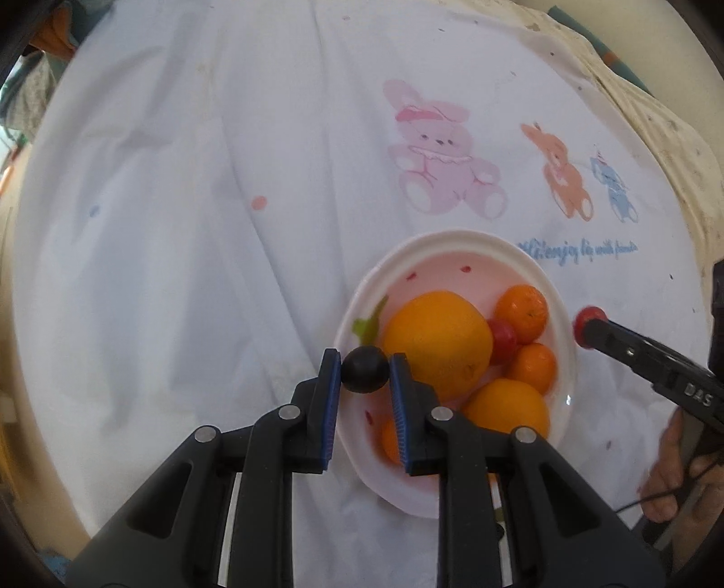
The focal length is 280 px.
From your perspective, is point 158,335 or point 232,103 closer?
point 158,335

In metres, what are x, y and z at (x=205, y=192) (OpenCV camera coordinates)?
(-0.102, -0.063, 0.150)

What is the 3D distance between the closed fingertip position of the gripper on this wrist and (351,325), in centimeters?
2.4

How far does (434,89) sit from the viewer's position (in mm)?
239

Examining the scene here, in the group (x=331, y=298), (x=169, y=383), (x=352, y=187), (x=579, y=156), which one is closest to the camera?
(x=169, y=383)

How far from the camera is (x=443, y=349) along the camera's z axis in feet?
0.414

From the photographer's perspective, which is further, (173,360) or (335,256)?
(335,256)

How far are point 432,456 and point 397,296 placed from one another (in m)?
0.113

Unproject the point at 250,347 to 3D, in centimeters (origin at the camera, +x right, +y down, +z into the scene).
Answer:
(-6.1, 3.1, 14.0)

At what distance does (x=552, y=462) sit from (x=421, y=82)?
1.080 feet

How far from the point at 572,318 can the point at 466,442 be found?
21.6cm

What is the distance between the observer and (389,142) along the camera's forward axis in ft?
0.684

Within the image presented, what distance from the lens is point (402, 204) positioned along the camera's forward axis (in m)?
0.198

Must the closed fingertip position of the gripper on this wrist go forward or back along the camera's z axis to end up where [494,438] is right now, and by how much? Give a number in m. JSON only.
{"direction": "back", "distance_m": 0.061}

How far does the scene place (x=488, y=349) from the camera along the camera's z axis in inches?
5.42

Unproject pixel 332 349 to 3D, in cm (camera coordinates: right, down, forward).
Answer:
(-1.4, 2.7, 12.3)

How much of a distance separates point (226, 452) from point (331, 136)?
8.18 inches

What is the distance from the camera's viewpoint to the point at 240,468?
0.064m

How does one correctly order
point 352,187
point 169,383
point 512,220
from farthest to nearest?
1. point 512,220
2. point 352,187
3. point 169,383

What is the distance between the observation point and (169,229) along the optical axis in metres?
0.138

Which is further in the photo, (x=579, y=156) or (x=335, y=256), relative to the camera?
(x=579, y=156)

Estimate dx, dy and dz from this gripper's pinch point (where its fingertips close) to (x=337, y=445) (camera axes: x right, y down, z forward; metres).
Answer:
(-0.014, 0.051, 0.007)

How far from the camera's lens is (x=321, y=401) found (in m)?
0.084

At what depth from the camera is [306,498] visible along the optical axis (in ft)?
0.402

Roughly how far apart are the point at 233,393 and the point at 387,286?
106mm

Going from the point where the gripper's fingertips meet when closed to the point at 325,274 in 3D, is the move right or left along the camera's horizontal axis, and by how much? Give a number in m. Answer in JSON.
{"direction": "left", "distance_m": 0.023}

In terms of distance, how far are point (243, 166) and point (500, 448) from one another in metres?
0.207
